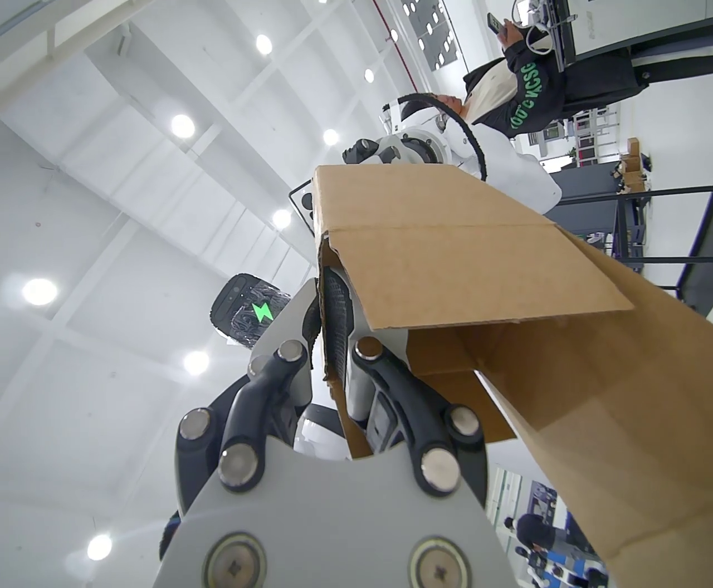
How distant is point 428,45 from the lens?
5099 mm

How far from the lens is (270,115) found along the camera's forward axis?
3.40m

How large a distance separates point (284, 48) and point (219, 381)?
14.795 feet

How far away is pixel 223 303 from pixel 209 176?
2789mm

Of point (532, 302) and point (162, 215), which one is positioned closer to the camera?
point (532, 302)

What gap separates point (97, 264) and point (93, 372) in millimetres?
976

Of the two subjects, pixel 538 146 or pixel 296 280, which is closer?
pixel 296 280

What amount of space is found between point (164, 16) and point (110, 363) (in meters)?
3.63

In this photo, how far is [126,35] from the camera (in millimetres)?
2476

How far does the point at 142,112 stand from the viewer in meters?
2.67

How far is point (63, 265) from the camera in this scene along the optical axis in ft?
7.19

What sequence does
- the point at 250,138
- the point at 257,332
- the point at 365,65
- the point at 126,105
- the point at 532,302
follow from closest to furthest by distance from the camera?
1. the point at 532,302
2. the point at 257,332
3. the point at 126,105
4. the point at 250,138
5. the point at 365,65

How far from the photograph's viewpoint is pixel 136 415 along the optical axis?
2568 millimetres

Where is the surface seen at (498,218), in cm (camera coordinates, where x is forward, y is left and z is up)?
(11.5, -6.9, 3.0)

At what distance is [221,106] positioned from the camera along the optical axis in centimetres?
290.2

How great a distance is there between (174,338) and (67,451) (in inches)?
50.84

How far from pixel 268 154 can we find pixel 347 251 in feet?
12.27

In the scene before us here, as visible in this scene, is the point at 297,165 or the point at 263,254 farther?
the point at 297,165

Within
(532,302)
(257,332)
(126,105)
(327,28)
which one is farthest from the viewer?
(327,28)

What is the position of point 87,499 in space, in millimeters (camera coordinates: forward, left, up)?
(2300, 2386, -2006)

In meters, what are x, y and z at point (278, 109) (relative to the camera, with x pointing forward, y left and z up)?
(3.483, 0.850, 2.350)

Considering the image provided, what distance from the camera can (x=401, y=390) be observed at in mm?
75

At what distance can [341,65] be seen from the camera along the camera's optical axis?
14.024ft
